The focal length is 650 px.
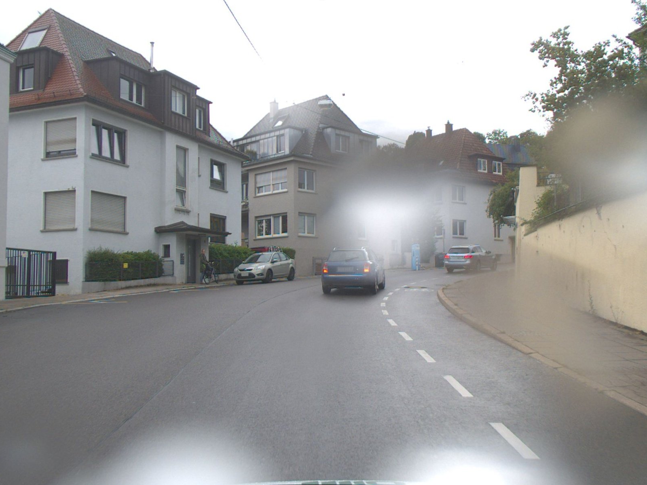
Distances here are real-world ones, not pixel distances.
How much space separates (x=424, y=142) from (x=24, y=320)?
5819 centimetres

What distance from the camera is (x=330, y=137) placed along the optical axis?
48914 mm

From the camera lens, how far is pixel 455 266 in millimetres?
35289

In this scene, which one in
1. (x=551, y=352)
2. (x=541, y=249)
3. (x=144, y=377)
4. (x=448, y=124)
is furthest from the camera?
(x=448, y=124)

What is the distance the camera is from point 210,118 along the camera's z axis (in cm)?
3843

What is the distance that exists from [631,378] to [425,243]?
47.2 meters

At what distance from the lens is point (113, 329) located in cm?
1196

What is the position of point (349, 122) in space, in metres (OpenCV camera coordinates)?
(2.12, -9.31, 53.12)

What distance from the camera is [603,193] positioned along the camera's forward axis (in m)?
13.2

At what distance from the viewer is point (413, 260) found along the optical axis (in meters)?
47.3

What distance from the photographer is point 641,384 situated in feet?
23.6

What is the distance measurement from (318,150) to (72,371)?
4051 centimetres

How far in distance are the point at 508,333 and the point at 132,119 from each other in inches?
943

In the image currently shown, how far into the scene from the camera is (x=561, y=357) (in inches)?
346

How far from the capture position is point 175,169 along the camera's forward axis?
1310 inches

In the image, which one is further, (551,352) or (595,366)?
(551,352)

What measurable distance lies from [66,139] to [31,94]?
3.17 m

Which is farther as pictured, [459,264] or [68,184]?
[459,264]

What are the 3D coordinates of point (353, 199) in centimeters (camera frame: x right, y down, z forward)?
(225, -314, 4975)

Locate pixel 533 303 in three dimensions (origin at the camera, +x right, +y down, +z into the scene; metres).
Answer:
(4.76, 1.33, 14.84)

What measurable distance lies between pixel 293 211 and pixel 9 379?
38052mm

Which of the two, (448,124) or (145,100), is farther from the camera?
(448,124)

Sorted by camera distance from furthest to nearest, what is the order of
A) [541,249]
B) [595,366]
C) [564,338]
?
[541,249]
[564,338]
[595,366]
